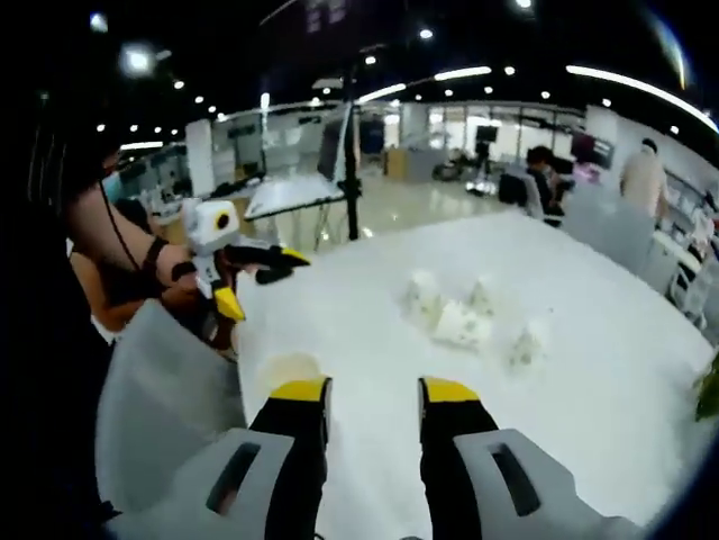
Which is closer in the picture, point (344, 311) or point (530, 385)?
point (530, 385)

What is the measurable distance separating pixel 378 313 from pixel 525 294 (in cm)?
33.6

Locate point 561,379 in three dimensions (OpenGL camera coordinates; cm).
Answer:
(30.2, -16.9, -26.3)

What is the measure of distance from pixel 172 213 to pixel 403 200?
11.572 ft

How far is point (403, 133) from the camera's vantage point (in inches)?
195.77

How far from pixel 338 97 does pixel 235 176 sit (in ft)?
11.124

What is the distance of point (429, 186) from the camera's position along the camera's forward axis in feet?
16.476

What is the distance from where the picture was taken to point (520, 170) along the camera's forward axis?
3712 mm

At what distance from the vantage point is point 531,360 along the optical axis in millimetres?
259

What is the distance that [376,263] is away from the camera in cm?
58.2

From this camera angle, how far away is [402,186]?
494.4cm

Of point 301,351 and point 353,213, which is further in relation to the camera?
point 353,213

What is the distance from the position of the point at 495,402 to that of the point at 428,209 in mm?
3645

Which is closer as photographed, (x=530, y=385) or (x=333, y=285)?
(x=530, y=385)

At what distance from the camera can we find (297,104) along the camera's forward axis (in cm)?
467.5

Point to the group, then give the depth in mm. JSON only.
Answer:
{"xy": [466, 315], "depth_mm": 332}

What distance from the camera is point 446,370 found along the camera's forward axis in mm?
316

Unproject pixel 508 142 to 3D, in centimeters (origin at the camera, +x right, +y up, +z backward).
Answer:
(322.5, 310.8, -434.8)
